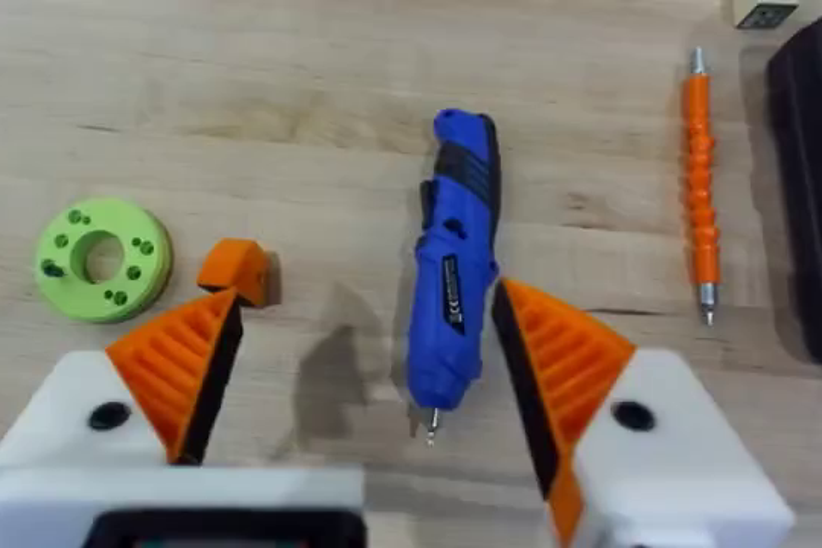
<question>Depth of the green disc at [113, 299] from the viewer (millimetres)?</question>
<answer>379 mm</answer>
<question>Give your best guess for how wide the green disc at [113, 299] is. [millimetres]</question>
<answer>92 mm</answer>
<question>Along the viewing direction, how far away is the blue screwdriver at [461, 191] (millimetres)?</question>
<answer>372 mm</answer>
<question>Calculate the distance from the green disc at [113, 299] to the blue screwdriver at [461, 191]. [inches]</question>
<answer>9.7 in</answer>
